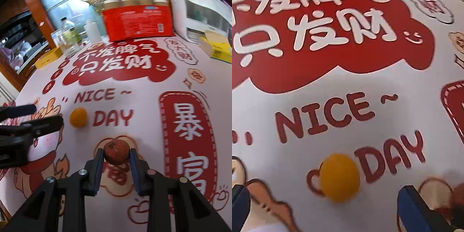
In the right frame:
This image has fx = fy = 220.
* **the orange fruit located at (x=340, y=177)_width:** 0.031 m.
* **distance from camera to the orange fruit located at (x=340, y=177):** 0.157 m.
